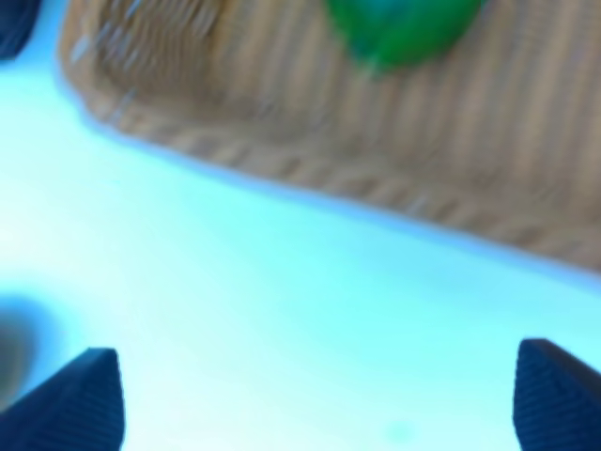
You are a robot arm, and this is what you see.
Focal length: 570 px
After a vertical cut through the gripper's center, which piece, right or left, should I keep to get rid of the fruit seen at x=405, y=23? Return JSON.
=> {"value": "left"}
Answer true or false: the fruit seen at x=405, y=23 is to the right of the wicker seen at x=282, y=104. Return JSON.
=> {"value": "true"}
